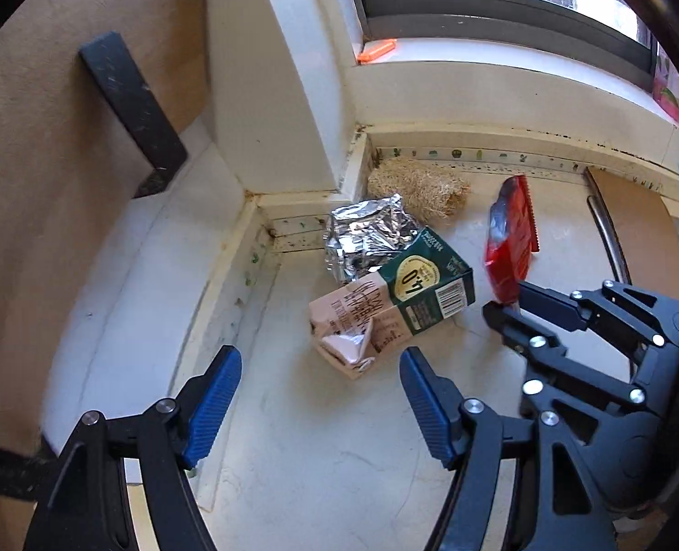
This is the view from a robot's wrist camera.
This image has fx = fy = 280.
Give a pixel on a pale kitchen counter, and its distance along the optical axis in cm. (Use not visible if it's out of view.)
330,466, 14.4 cm
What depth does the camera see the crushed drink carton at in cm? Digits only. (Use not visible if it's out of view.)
16.2
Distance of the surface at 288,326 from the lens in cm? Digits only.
20.1
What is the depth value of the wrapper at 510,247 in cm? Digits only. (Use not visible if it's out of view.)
13.5
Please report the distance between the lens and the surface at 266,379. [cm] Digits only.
18.3
